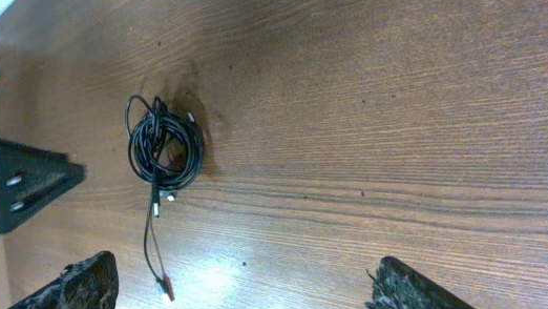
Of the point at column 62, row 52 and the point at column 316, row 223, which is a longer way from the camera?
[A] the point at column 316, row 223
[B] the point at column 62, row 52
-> B
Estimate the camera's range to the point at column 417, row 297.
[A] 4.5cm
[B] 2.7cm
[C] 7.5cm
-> C
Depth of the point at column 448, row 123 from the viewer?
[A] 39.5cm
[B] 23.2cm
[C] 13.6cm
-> B
